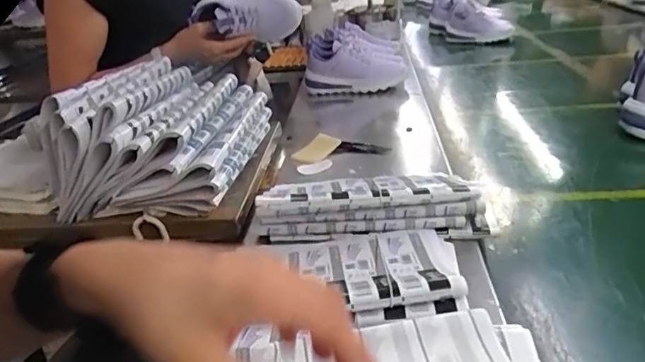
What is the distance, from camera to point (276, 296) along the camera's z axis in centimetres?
26.7

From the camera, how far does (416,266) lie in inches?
19.46

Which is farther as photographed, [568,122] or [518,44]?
[518,44]

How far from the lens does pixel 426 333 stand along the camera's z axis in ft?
1.287

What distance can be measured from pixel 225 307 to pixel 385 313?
217mm

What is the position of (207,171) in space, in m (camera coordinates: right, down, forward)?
(-0.124, -0.010, 0.556)

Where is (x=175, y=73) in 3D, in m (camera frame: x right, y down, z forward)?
(-0.216, -0.158, 0.753)

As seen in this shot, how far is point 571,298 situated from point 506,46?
3.731 ft

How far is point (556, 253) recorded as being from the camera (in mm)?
565

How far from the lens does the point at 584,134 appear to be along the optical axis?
2.997 ft

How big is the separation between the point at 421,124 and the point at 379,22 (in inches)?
20.83

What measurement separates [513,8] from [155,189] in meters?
2.148

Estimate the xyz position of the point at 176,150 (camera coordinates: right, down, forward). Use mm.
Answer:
(-158, -33, 555)

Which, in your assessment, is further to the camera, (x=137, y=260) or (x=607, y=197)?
(x=607, y=197)

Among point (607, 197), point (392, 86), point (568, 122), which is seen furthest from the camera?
point (392, 86)

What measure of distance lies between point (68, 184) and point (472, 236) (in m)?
0.459

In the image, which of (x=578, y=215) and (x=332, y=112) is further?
(x=332, y=112)

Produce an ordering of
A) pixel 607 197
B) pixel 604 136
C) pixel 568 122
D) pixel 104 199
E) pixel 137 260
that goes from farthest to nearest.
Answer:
pixel 568 122, pixel 604 136, pixel 607 197, pixel 104 199, pixel 137 260

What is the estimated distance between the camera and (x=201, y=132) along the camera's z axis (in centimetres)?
62.5

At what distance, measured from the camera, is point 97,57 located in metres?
0.917

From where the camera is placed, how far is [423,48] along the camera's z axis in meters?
1.660

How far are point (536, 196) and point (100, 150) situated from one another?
0.548m

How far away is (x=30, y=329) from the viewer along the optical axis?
282 millimetres
